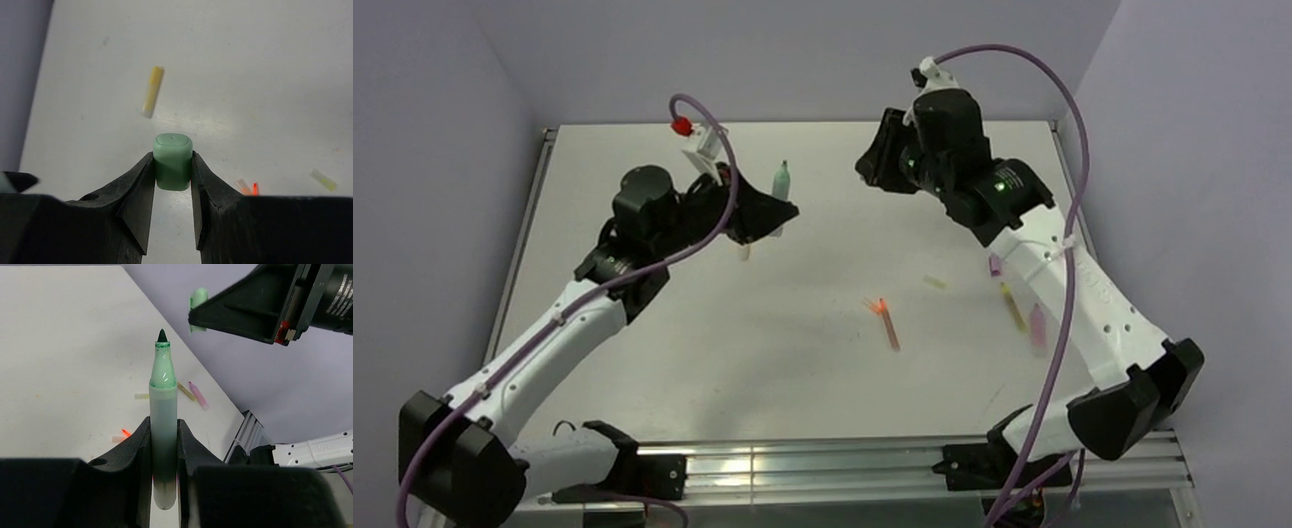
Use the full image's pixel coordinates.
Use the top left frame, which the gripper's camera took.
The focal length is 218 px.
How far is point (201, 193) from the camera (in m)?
0.08
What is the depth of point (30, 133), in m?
0.66
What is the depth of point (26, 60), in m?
0.68
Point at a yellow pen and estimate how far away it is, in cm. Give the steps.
Position in the image: (152, 91)
Edge pixels: (145, 117), (158, 67)
Apparent size = √((158 − 145)² + (117 − 67)²) = 52 px
True size ≈ 11.9 cm
Distance from the camera = focal length × true size ÷ apparent size = 218 × 11.9 ÷ 52 = 49.9 cm
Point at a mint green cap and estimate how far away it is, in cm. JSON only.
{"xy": [172, 159], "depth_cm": 12.3}
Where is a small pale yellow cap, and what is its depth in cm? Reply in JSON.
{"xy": [323, 179], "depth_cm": 36.1}
